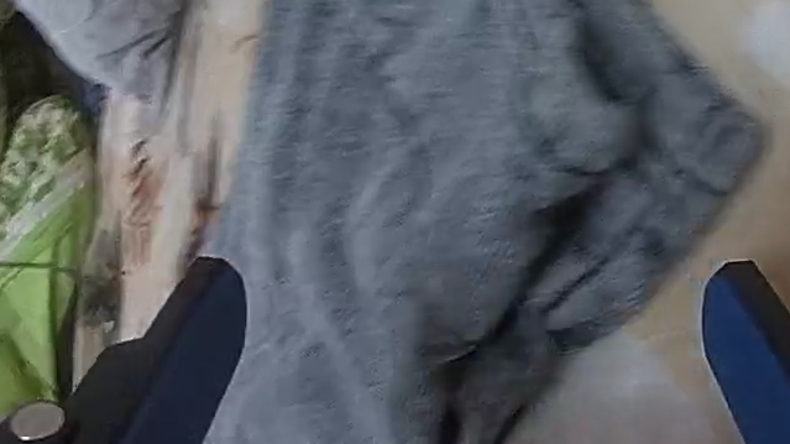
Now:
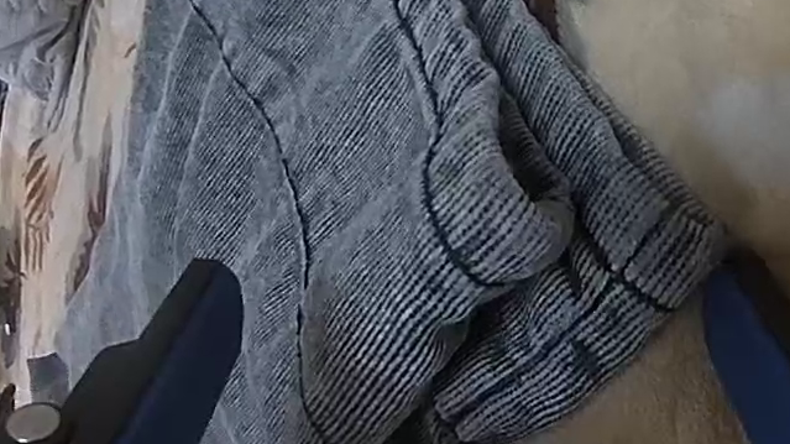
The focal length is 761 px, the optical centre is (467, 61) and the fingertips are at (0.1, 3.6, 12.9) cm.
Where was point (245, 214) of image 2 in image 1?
[362, 163]
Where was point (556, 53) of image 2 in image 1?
out of view
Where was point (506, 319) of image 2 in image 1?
[587, 217]
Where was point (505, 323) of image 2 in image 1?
[586, 221]
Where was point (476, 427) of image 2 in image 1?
[566, 315]
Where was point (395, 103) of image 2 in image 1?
[494, 50]
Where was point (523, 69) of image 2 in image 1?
[600, 9]
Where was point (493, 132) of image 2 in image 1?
[575, 54]
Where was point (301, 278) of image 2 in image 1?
[415, 201]
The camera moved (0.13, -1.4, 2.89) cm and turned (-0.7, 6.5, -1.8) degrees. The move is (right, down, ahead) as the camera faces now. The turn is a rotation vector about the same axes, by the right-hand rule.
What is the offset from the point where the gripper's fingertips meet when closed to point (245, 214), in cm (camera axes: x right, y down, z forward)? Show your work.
Match in image 1: (362, 163)
Lens distortion: too large to triangulate
Depth by eye ≈ 19.2 cm
Right of the camera ≈ -5.9 cm
Down from the camera ≈ 4.0 cm
Offset = (right, down, depth) - fingertips = (-5.9, 4.0, 19.2) - (0.1, 3.6, 12.9) = (-6.0, 0.4, 6.3) cm
Would the fingertips close on that exact spot? no
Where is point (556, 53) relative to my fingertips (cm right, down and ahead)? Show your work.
Match in image 1: out of view, so can't triangulate
Depth by eye ≈ 14.0 cm
Right of the camera = (x - centre x) · depth / focal length = (556 - 467) · 14.0 / 761 = 1.6 cm
Down from the camera = (y - centre y) · depth / focal length = (53 - 61) · 14.0 / 761 = -0.1 cm
Offset = (right, down, depth) - fingertips = (1.6, -0.1, 14.0) - (0.1, 3.6, 12.9) = (1.5, -3.7, 1.1) cm
Would the fingertips close on that exact spot? no
